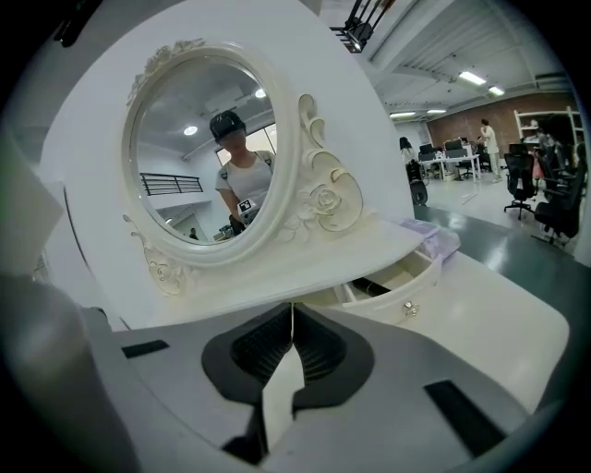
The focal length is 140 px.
The drawer at x=416, y=283 appears at a camera distance of 14.5 centimeters.
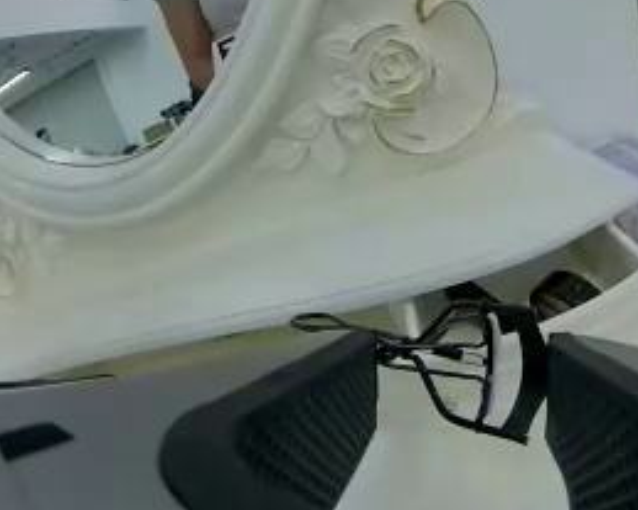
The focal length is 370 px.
The surface at x=264, y=210 appears at a camera distance of 34.4 centimeters.
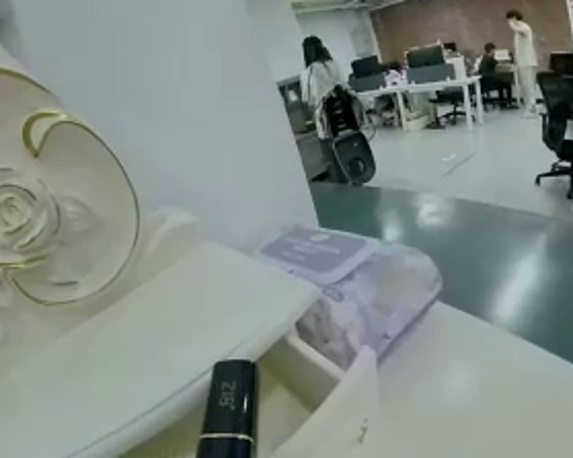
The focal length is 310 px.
The surface at x=263, y=52 appears at a camera distance of 32.0 centimeters.
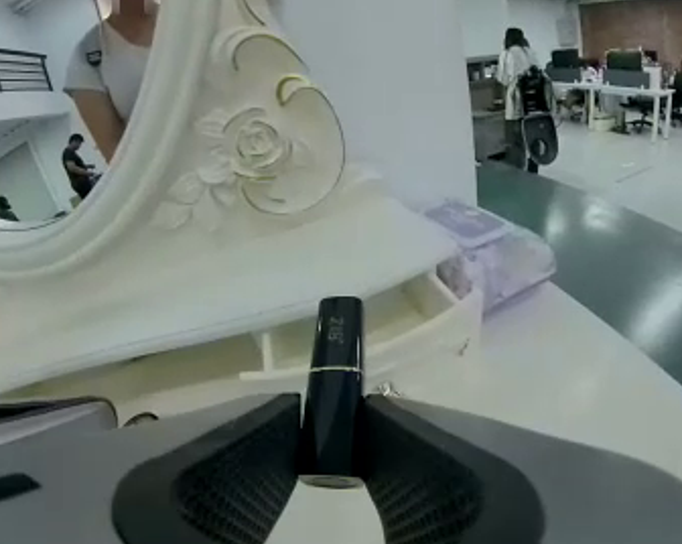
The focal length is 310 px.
The surface at x=319, y=526 appears at a camera distance of 16.7 centimeters.
